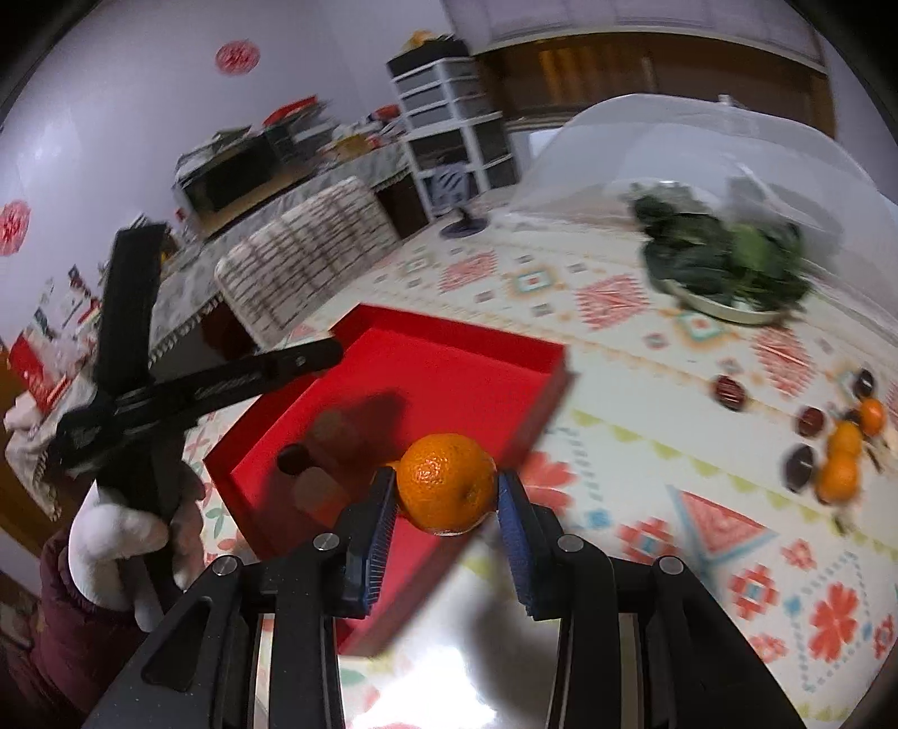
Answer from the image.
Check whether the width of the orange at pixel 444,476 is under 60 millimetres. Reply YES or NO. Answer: YES
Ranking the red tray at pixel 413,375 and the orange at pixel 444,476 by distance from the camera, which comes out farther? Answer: the red tray
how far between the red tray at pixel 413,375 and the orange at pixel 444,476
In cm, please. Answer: 20 centimetres
